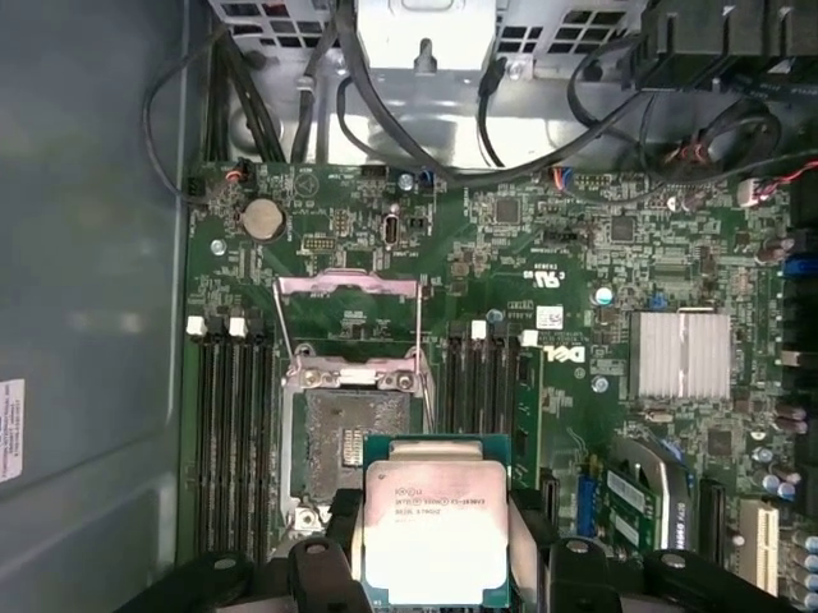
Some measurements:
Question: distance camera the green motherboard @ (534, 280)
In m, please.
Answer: 0.254 m.

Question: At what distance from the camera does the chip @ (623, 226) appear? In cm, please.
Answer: 25.4 cm.

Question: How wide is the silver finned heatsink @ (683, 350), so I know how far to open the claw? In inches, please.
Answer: 1.8 in.

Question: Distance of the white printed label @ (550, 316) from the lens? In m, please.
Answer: 0.254 m.

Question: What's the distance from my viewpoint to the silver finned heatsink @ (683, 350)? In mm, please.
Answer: 241 mm.

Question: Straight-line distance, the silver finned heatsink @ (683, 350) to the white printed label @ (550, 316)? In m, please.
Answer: 0.064 m.

